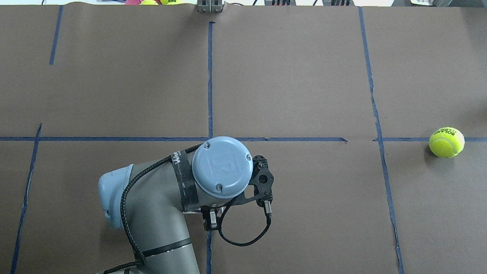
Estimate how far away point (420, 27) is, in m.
1.022
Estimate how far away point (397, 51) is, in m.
0.985
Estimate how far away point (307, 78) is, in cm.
96.7
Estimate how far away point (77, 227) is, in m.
0.820
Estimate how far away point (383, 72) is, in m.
0.969
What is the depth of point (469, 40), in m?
1.004
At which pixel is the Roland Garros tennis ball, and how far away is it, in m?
(444, 142), 0.836 m
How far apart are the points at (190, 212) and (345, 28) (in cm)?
77.8
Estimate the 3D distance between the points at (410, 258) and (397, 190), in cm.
15.3
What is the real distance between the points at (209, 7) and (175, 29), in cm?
10.7
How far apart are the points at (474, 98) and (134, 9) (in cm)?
89.4
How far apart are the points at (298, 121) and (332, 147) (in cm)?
10.1
